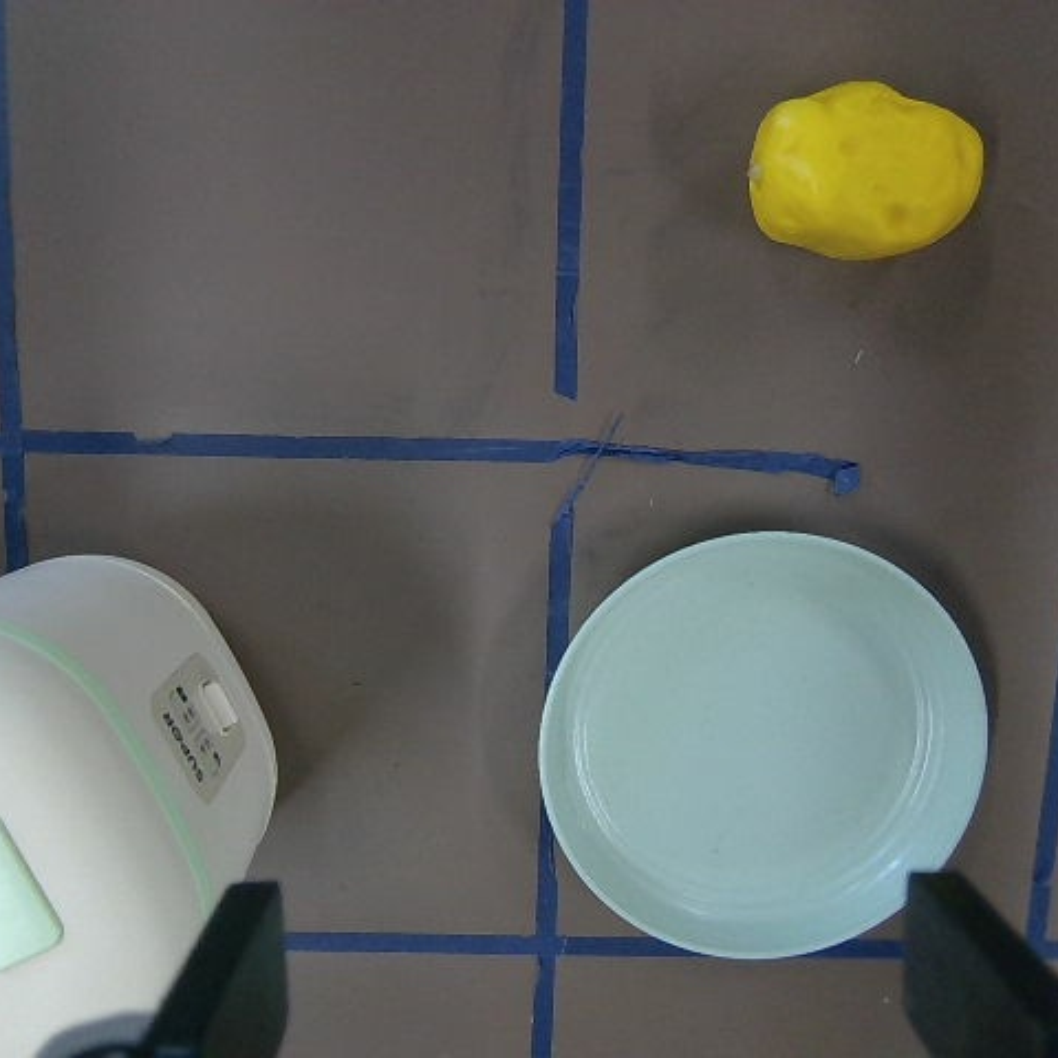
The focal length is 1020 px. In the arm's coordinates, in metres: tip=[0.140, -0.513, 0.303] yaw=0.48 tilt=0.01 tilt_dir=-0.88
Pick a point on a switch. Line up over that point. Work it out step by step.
Switch: at (217, 706)
Going straight down, the gripper lands at: (539, 587)
Error right in the image ≈ -0.124 m
Error up in the image ≈ -0.031 m
Image right, in the arm's axes = (cos(yaw), sin(yaw)) = (cos(0.48), sin(0.48)) = (0.887, 0.462)
Image up, in the arm's axes = (-sin(yaw), cos(yaw)) = (-0.462, 0.887)
Move = error right * image right + error up * image up = -0.124 * (0.887, 0.462) + (-0.031) * (-0.462, 0.887) = (-0.096, -0.085) m
Target = tip + move = (0.140, -0.513) + (-0.096, -0.085) = (0.044, -0.598) m
Length of the move = sqrt((-0.096)^2 + (-0.085)^2) = 0.128 m
Already lined up (within 0.02 m)? 0.128 >= 0.02, so no
